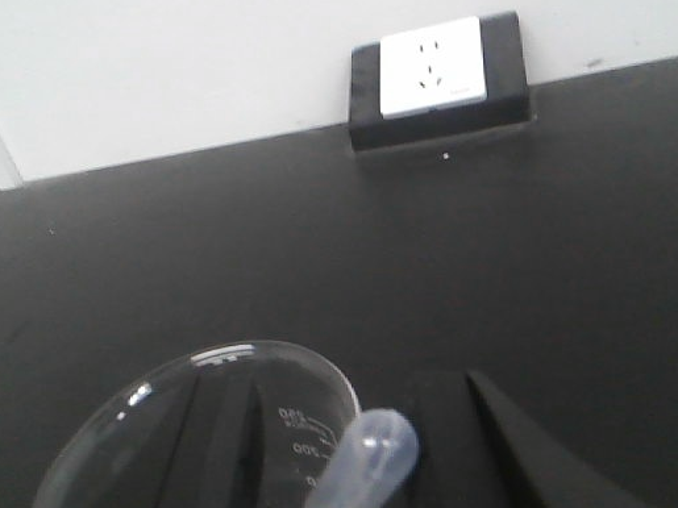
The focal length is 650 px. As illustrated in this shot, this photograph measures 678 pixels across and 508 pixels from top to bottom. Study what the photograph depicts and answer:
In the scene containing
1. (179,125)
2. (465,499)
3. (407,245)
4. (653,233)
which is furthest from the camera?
(179,125)

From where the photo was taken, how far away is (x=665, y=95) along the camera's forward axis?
0.50 meters

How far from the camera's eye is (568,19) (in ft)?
1.83

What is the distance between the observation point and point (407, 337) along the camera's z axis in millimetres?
339

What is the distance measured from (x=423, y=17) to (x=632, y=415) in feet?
1.39

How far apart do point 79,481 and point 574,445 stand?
0.18m

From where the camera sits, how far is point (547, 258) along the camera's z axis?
1.201 feet

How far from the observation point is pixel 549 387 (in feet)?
0.93

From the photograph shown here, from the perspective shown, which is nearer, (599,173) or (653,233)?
(653,233)

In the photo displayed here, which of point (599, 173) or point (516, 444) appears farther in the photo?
point (599, 173)

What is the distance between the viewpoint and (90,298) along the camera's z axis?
1.544 feet

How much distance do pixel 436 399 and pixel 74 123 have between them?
2.301ft

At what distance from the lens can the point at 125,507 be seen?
80 mm

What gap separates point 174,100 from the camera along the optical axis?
2.207 ft

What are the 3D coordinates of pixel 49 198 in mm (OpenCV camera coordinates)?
(-304, -59, 682)

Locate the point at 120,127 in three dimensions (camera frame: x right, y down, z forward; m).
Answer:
(-0.236, -0.138, 0.702)

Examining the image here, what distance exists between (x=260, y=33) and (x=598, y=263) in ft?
1.32

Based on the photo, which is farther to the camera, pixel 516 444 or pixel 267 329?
pixel 267 329

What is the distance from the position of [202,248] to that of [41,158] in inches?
14.09

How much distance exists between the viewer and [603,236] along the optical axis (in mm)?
370

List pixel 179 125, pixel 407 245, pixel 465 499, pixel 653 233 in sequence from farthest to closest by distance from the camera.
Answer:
pixel 179 125 → pixel 407 245 → pixel 653 233 → pixel 465 499

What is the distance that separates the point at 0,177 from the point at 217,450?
2.549 ft

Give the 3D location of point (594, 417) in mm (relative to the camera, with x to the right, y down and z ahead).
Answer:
(102, 65, 263)
